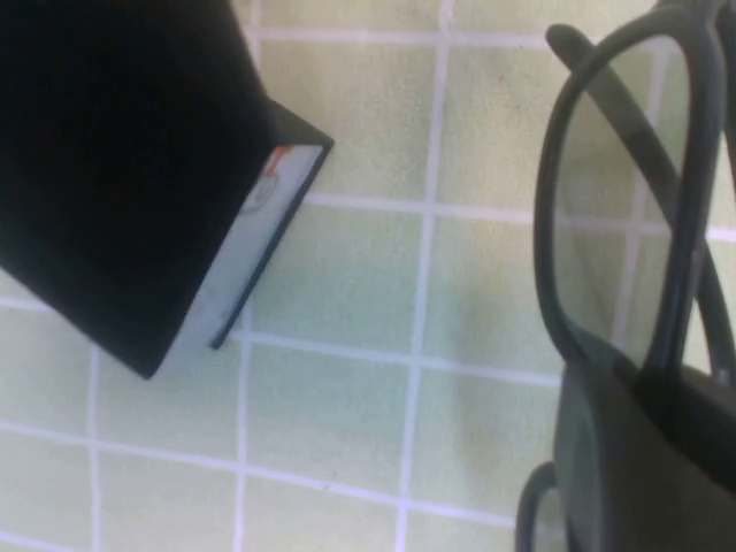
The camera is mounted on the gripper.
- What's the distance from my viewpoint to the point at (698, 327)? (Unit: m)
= 0.170
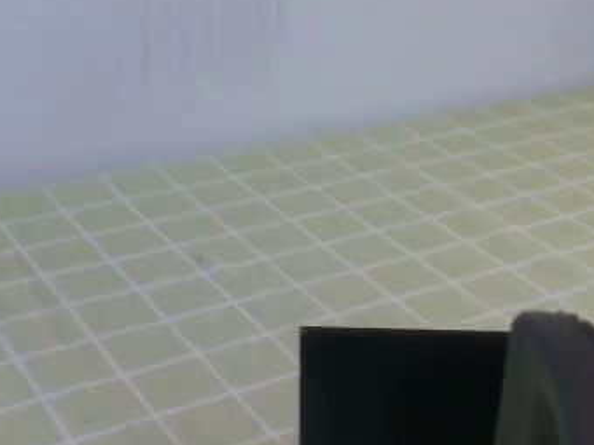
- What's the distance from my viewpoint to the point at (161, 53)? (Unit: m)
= 0.839
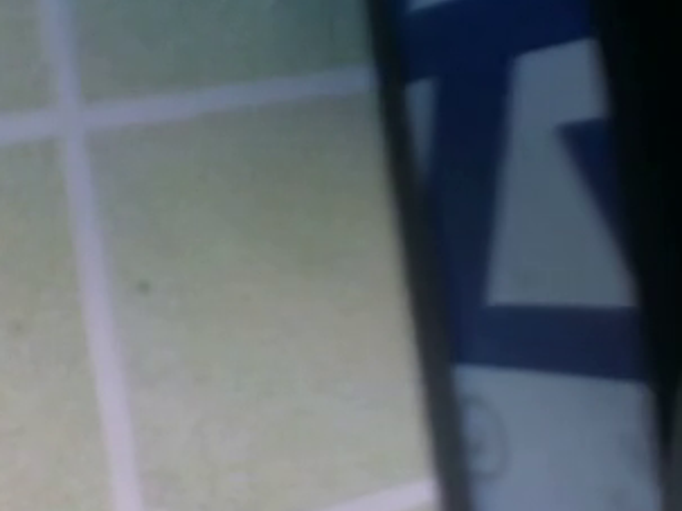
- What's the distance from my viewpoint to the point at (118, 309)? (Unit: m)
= 0.143
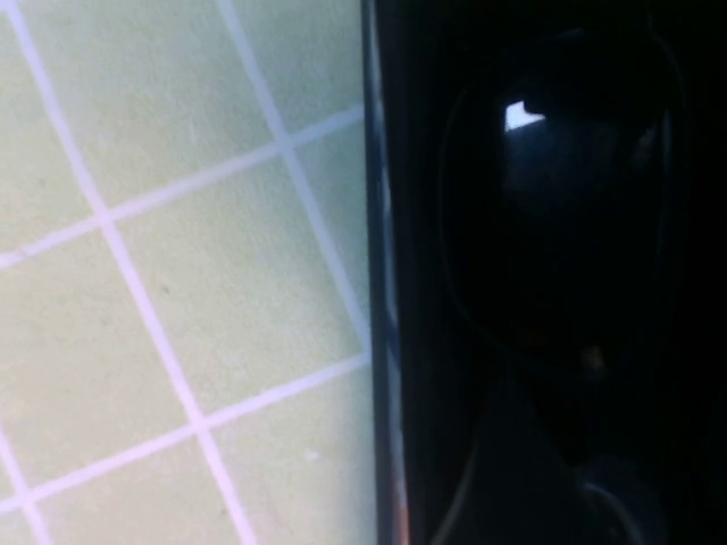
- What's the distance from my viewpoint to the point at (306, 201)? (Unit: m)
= 0.144
